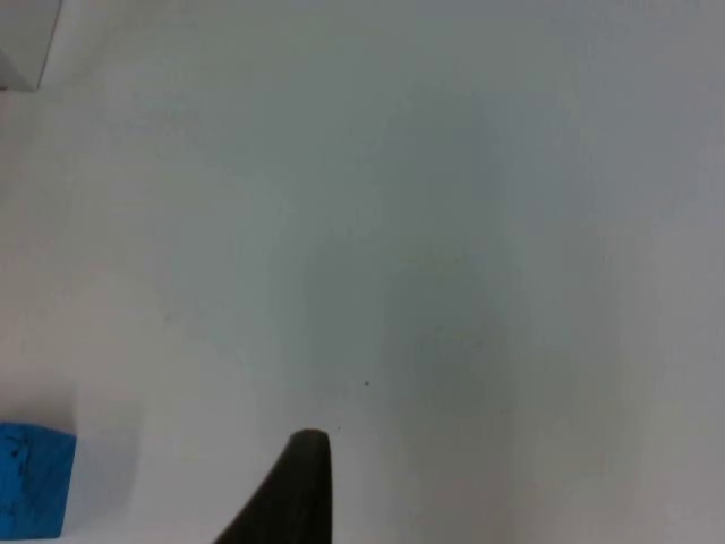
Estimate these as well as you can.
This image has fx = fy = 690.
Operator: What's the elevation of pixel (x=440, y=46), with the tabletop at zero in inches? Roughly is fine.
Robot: 0 inches
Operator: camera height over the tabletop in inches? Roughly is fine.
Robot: 14 inches
